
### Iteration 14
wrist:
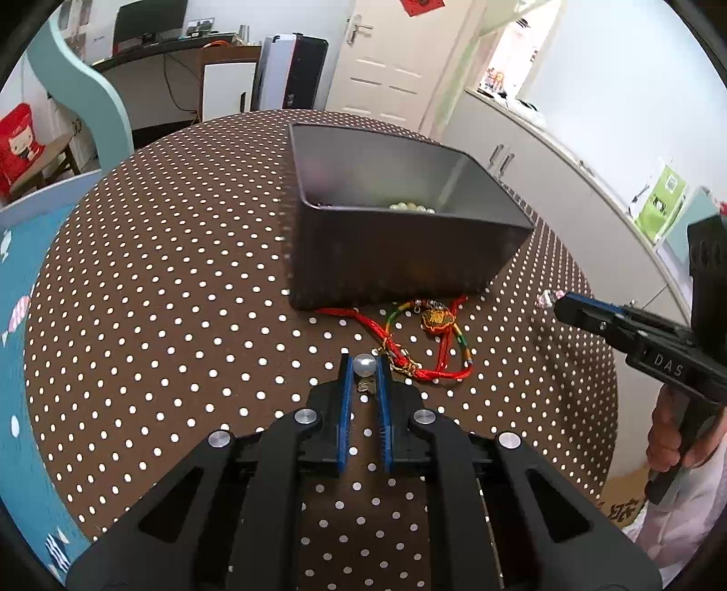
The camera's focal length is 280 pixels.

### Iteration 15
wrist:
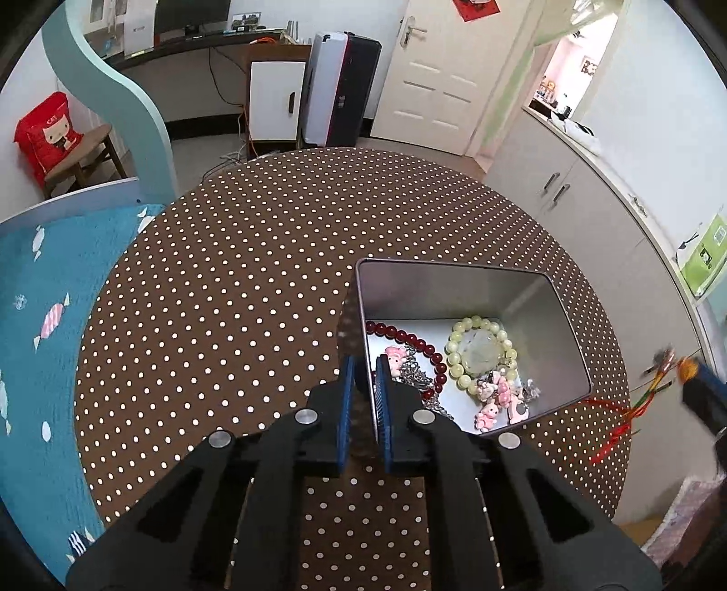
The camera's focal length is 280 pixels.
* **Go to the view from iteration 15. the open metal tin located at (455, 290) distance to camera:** 176 mm
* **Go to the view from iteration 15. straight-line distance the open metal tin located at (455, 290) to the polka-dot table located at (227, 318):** 155 mm
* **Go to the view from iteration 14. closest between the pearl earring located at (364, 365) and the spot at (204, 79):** the pearl earring located at (364, 365)
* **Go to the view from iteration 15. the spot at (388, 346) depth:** 188 mm
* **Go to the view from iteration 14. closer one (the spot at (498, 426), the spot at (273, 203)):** the spot at (498, 426)
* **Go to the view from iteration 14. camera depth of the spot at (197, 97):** 1322 mm
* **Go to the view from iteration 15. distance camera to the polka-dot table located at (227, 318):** 177 mm
